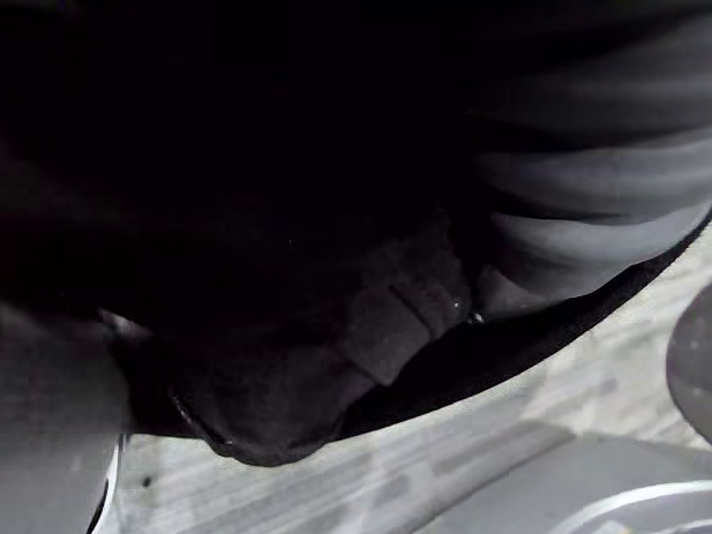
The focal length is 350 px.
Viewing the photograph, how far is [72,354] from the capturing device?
0.122m

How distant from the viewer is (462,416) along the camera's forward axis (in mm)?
704

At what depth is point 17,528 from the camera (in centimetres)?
8.3

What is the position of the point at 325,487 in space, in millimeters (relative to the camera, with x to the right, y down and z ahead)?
(-52, 376, 582)

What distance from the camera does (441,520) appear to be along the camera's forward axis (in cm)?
61.5

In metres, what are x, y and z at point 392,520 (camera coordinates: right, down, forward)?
(0.065, 0.453, 0.602)

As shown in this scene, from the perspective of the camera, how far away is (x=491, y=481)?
683mm

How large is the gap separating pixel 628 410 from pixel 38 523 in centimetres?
112.1

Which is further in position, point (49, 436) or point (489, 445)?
point (489, 445)

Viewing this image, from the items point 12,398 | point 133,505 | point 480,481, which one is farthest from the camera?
point 480,481

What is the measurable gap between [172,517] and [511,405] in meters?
0.661

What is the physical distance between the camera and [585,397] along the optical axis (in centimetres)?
81.8

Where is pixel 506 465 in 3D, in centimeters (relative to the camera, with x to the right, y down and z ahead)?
(31.3, 41.7, 70.4)

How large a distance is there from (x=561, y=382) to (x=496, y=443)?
0.239 m

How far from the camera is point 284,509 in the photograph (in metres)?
0.549

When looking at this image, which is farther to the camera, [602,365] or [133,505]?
[602,365]

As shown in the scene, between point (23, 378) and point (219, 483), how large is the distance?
53.2 centimetres

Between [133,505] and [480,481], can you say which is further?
[480,481]

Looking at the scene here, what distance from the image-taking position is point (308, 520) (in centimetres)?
55.8

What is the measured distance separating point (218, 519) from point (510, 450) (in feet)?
1.875

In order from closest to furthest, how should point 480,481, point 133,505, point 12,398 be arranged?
point 12,398
point 133,505
point 480,481

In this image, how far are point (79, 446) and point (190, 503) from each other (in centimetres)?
51.7

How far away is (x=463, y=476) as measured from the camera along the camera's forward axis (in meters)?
0.667
